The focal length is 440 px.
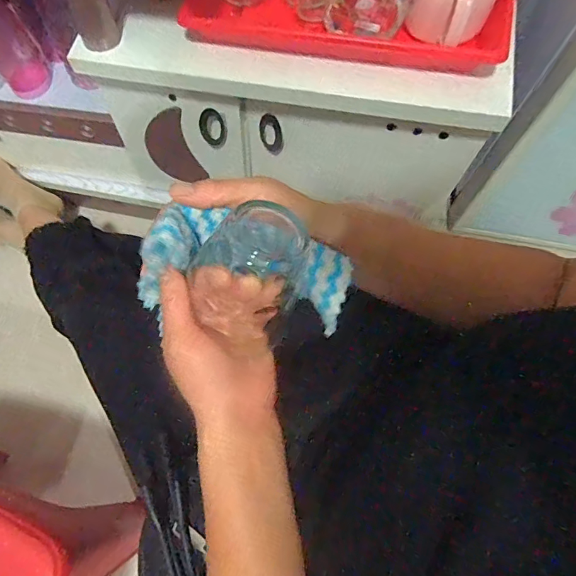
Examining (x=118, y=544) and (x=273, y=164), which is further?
(x=273, y=164)

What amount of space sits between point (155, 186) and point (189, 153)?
136 mm

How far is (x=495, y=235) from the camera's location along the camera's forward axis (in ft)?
2.92

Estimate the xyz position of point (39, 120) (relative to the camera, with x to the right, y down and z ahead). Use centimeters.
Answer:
(-42.6, -28.5, 69.7)

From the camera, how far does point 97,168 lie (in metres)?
0.80

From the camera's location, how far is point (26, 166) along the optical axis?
80.7 centimetres

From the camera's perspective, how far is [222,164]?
2.344 feet

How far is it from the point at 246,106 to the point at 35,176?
509 mm

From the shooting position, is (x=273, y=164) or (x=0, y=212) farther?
(x=0, y=212)

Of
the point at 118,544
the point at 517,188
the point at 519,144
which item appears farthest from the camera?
the point at 517,188

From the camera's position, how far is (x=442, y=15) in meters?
0.52

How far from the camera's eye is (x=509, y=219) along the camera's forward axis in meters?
0.86

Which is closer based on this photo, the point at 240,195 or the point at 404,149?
the point at 240,195

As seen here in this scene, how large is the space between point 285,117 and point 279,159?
9.6 cm

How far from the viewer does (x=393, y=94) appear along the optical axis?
1.687 feet

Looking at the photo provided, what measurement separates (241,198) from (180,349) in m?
0.11

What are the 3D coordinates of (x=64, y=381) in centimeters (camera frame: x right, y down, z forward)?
(-44.2, 18.4, 80.9)

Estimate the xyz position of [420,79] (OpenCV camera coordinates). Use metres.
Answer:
(0.145, -0.237, 0.519)

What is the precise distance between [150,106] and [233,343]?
47.9 cm

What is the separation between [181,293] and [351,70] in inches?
15.24

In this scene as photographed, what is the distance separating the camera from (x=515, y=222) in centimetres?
85.8

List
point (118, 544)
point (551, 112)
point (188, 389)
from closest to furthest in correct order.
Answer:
point (188, 389)
point (118, 544)
point (551, 112)

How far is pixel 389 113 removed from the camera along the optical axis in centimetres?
53.7
